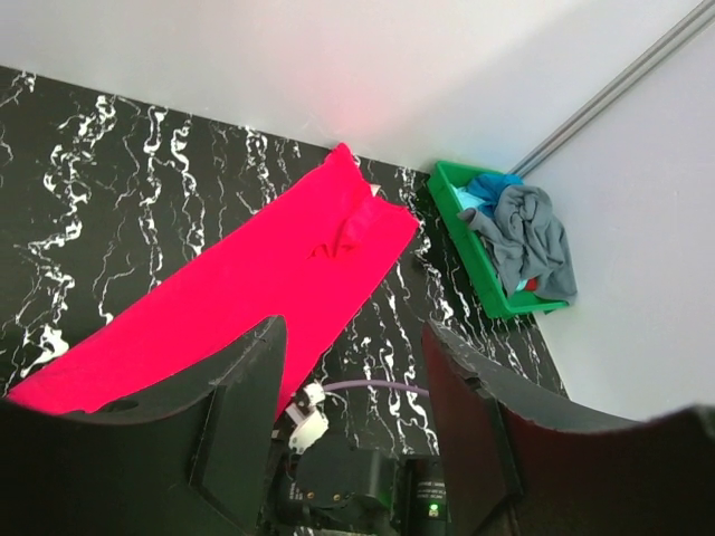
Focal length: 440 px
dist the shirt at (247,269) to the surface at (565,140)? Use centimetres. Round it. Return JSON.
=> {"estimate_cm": 78}
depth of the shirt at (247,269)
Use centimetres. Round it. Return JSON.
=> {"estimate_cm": 63}
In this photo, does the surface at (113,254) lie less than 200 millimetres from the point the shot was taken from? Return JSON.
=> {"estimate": false}
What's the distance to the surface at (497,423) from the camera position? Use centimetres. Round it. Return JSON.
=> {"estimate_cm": 7}
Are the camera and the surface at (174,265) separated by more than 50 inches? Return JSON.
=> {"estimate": false}
